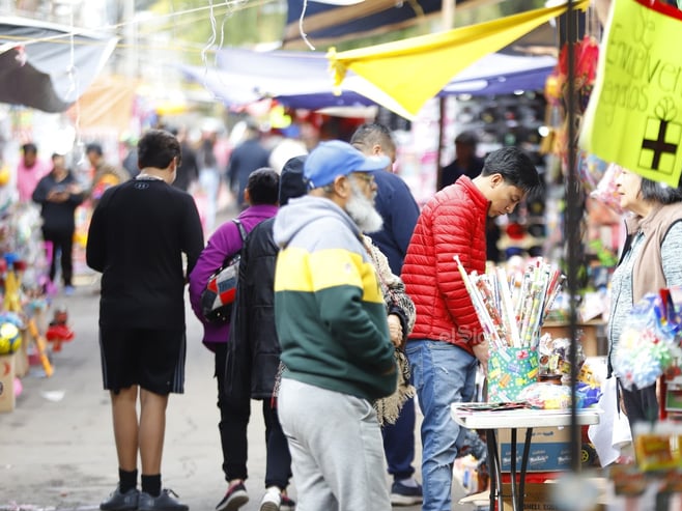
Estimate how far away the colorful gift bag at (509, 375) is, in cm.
1132.8
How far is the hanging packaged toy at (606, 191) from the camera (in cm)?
1751.6
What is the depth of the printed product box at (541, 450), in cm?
1183.6
